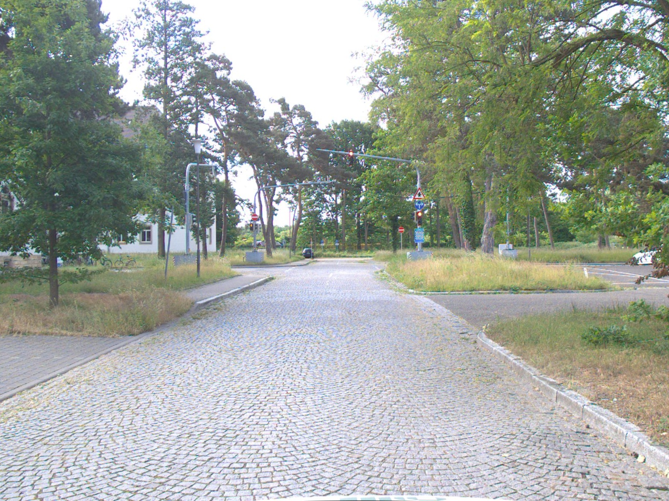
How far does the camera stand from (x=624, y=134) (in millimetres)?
10833

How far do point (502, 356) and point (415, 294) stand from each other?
43.5 feet

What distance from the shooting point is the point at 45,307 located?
15819 millimetres

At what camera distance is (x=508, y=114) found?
11.4 metres

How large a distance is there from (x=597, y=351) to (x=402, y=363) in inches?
96.9

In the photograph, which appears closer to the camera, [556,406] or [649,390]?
[649,390]

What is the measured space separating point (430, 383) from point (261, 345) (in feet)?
12.3

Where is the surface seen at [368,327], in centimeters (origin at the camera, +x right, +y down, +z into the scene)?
(65, 140, 1282)

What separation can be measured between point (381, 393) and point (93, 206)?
31.4 feet

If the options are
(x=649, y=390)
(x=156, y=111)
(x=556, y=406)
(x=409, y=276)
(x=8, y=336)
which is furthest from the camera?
(x=156, y=111)

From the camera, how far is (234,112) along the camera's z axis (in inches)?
2523

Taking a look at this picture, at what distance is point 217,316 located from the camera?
15.6 m

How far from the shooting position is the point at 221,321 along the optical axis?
14749mm

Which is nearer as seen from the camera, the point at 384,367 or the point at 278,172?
the point at 384,367

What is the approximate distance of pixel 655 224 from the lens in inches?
264

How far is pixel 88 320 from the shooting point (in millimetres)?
13330

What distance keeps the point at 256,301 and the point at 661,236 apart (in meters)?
13.9

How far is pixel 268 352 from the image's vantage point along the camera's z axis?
989 centimetres

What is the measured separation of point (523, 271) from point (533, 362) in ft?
52.7

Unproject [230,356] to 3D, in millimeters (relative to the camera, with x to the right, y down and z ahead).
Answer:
(-1489, 1444, 9728)

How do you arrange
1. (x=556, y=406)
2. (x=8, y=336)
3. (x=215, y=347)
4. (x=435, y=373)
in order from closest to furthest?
(x=556, y=406)
(x=435, y=373)
(x=215, y=347)
(x=8, y=336)

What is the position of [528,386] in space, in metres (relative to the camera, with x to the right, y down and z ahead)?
(2.25, 1.51, 7.79)

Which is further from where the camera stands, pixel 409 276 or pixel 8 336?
pixel 409 276
